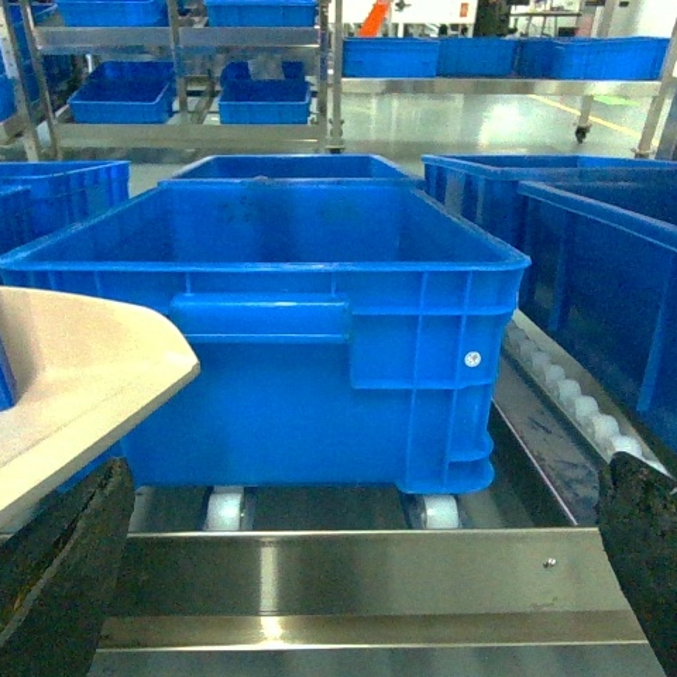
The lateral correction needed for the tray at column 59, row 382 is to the left.
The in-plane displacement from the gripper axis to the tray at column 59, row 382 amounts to 0.147m left and 0.100m down.
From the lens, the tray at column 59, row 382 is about 0.307m away.
